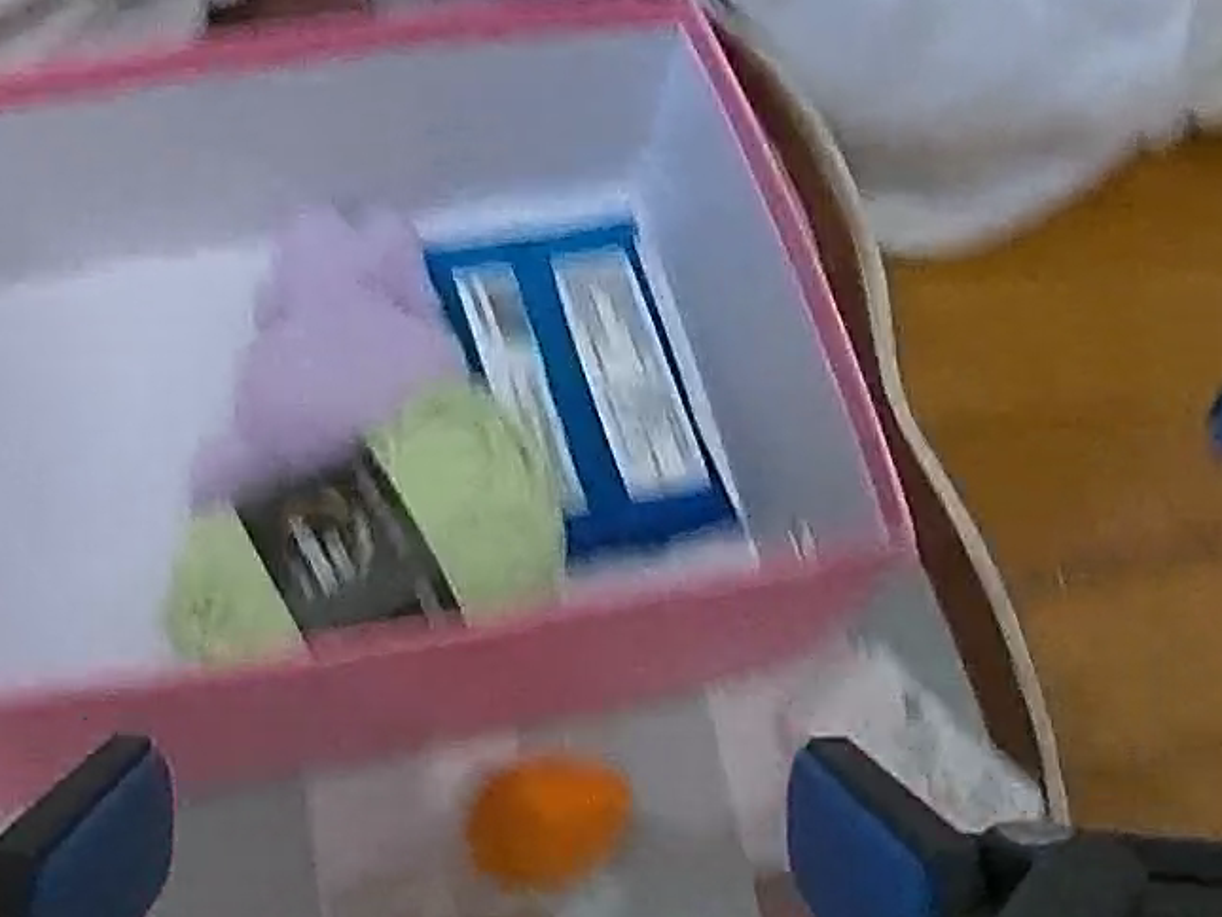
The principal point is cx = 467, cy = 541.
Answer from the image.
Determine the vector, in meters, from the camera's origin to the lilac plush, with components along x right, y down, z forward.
(-0.036, -0.031, 0.453)
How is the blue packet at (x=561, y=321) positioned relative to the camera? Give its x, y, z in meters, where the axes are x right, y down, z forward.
(0.033, -0.039, 0.484)
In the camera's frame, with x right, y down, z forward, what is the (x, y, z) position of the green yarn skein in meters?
(-0.002, 0.006, 0.393)
